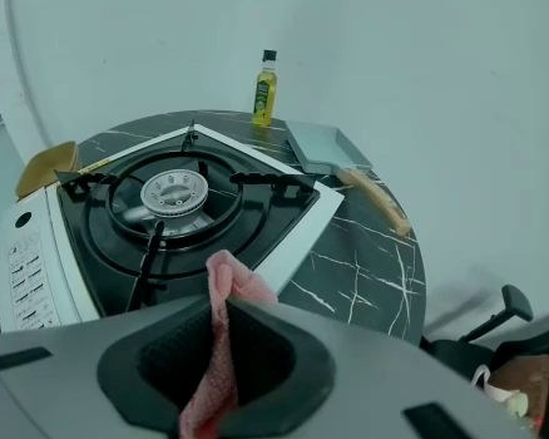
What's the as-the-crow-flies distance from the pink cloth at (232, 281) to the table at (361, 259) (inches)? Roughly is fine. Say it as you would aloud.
nine inches

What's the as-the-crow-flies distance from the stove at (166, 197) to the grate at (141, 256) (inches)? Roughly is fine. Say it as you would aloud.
three inches

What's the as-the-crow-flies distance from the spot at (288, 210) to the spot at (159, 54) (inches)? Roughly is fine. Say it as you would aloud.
thirty-four inches

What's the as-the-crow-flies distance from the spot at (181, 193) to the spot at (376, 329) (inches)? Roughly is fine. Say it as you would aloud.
eleven inches

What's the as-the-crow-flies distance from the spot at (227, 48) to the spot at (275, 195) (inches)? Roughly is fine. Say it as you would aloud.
thirty-nine inches

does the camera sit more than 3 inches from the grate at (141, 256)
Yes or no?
yes

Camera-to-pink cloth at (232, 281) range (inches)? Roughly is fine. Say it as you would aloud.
four inches

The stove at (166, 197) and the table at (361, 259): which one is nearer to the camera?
the stove

